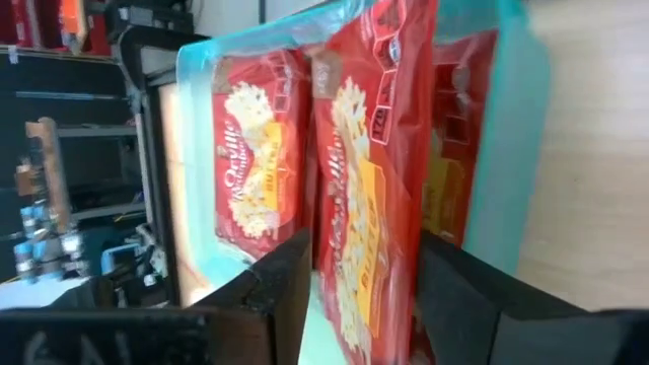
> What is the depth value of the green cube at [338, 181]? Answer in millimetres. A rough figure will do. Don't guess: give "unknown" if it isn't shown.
unknown
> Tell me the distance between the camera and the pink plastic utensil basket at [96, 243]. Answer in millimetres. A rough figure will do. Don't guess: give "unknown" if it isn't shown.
unknown
